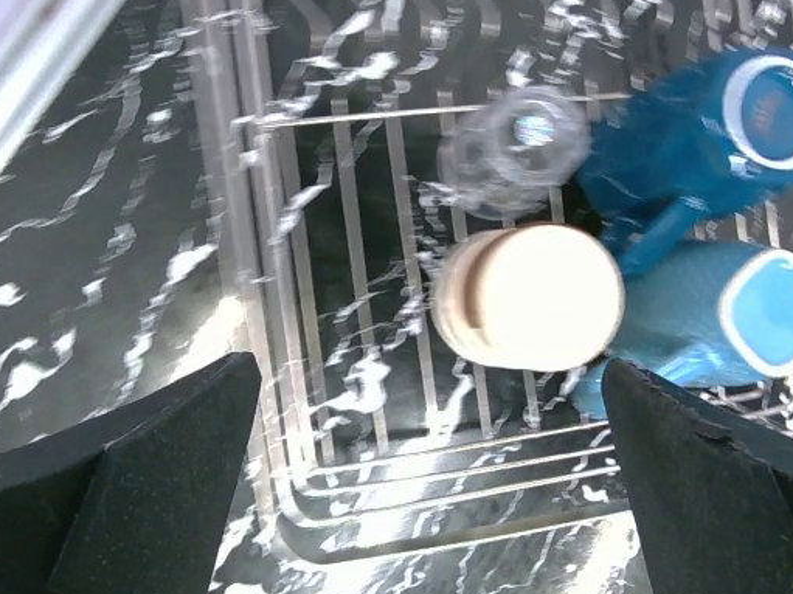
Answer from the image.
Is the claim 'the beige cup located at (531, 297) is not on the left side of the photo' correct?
yes
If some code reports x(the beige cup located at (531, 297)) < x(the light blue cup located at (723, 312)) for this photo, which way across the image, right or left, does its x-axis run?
right
